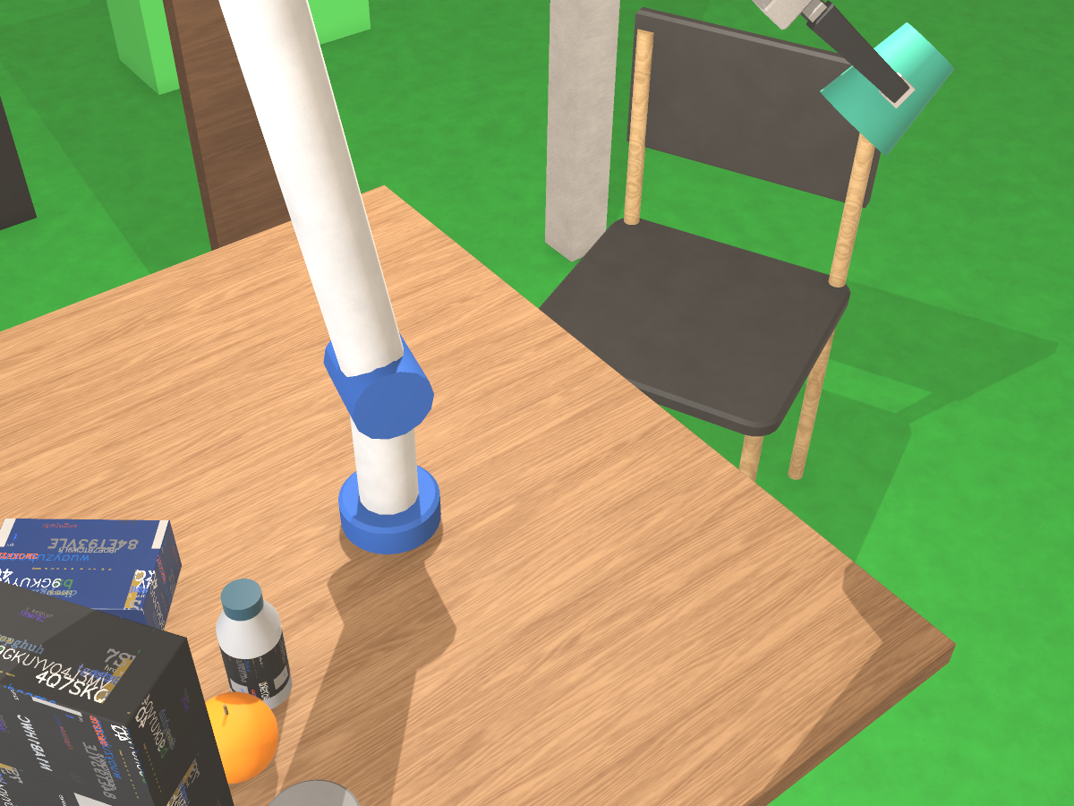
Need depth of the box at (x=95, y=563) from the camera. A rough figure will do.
103 cm

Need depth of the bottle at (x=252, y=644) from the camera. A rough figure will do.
94 cm

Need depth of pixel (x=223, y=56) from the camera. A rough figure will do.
204 cm

